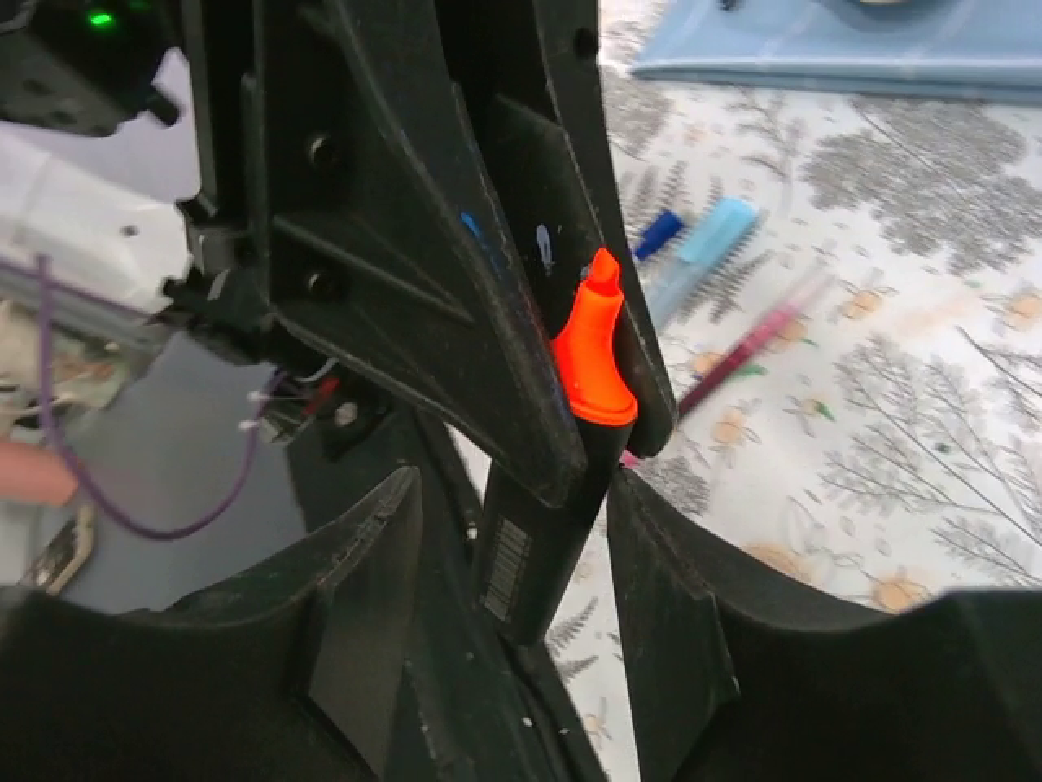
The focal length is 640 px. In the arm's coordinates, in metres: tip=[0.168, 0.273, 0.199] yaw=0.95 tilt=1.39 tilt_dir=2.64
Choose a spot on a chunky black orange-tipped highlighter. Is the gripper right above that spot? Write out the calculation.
Chunky black orange-tipped highlighter: at (529, 541)
Spot straight below the gripper: (752, 599)
Offset right in the image ≈ 0.005 m (measured parallel to the ground, though from here the point appears left of the landing spot)
Offset up in the image ≈ -0.016 m (measured parallel to the ground, though from here the point appears above the landing spot)
Image right, in the arm's axes = (cos(yaw), sin(yaw)) = (cos(0.95), sin(0.95)) = (0.582, 0.813)
Image up, in the arm's axes = (-sin(yaw), cos(yaw)) = (-0.813, 0.582)
Move = offset right * image right + offset up * image up = 0.005 * (0.582, 0.813) + (-0.016) * (-0.813, 0.582) = (0.016, -0.005) m
Goal = tip + move = (0.168, 0.273) + (0.016, -0.005) = (0.184, 0.268) m
Length of the move = sqrt(0.016^2 + (-0.005)^2) = 0.017 m
Lined up (within 0.02 m)? 0.017 < 0.02, so yes
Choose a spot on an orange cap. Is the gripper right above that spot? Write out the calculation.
Orange cap: at (595, 386)
Spot straight below the gripper: (752, 599)
Offset right in the image ≈ 0.035 m (measured parallel to the ground, though from here the point appears left of the landing spot)
Offset up in the image ≈ 0.003 m
Image right, in the arm's axes = (cos(yaw), sin(yaw)) = (cos(0.95), sin(0.95)) = (0.582, 0.813)
Image up, in the arm's axes = (-sin(yaw), cos(yaw)) = (-0.813, 0.582)
Move = offset right * image right + offset up * image up = 0.035 * (0.582, 0.813) + 0.003 * (-0.813, 0.582) = (0.018, 0.030) m
Goal = tip + move = (0.168, 0.273) + (0.018, 0.030) = (0.186, 0.303) m
Length of the move = sqrt(0.018^2 + 0.030^2) = 0.035 m
Lined up (within 0.02 m)? 0.035 >= 0.02, so no
